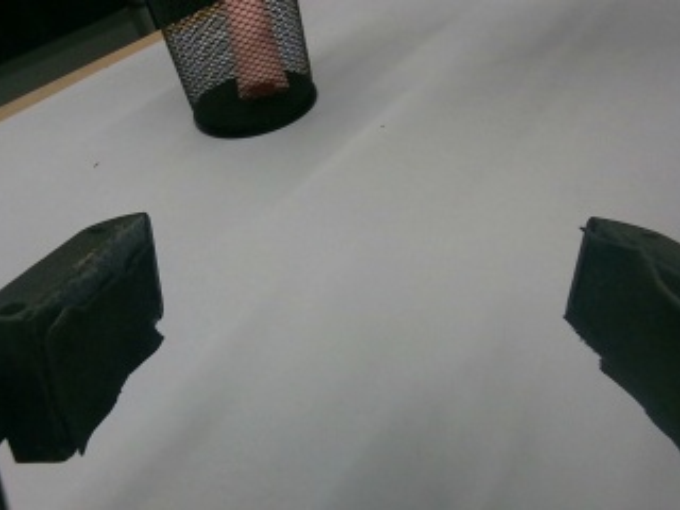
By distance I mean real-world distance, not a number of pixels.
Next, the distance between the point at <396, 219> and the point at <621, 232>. About 12.8cm
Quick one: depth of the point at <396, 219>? About 20.6cm
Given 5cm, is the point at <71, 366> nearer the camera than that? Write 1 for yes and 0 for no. 0
